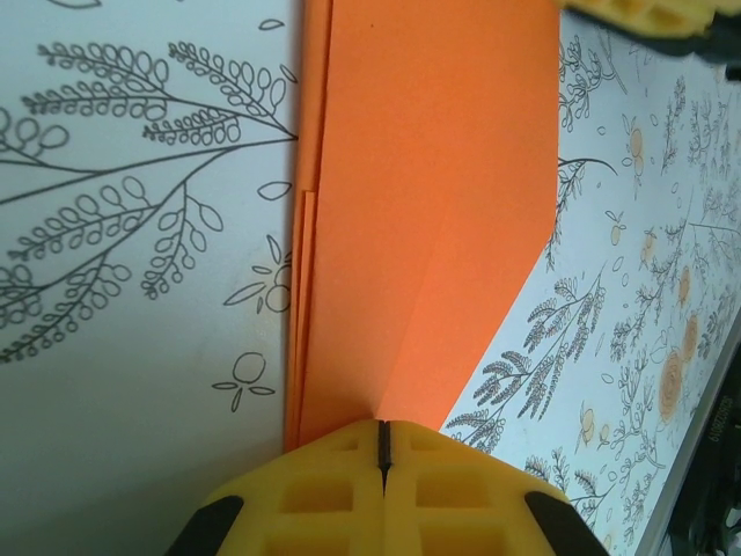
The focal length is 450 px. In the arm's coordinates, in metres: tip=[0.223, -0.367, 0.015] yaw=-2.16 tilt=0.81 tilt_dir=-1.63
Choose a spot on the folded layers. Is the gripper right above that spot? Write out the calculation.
Folded layers: at (427, 209)
Going straight down, the gripper lands at: (370, 437)
Error right in the picture ~ 0.015 m
Error up in the picture ~ 0.049 m
Picture right, in the arm's axes = (cos(yaw), sin(yaw)) = (cos(-2.16), sin(-2.16)) = (-0.556, -0.831)
Picture up, in the arm's axes = (-sin(yaw), cos(yaw)) = (0.831, -0.556)
Move = error right * picture right + error up * picture up = 0.015 * (-0.556, -0.831) + 0.049 * (0.831, -0.556) = (0.032, -0.040) m
Goal = tip + move = (0.223, -0.367) + (0.032, -0.040) = (0.255, -0.407) m
Length of the move = sqrt(0.032**2 + (-0.040)**2) = 0.051 m
Lined up (within 0.02 m)? 0.051 >= 0.02, so no
